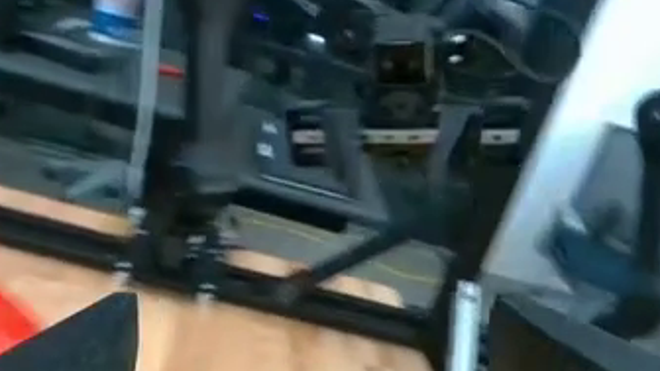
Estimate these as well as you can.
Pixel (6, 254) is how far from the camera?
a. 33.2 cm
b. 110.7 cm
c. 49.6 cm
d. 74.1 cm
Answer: d
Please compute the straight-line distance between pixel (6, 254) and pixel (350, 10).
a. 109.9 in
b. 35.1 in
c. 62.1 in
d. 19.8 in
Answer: d
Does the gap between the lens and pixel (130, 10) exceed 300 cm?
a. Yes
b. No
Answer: b
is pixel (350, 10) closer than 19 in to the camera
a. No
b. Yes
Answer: a
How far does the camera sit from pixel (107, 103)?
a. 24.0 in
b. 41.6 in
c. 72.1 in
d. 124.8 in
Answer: b
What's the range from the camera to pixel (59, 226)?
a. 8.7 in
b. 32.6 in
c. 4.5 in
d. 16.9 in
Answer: b
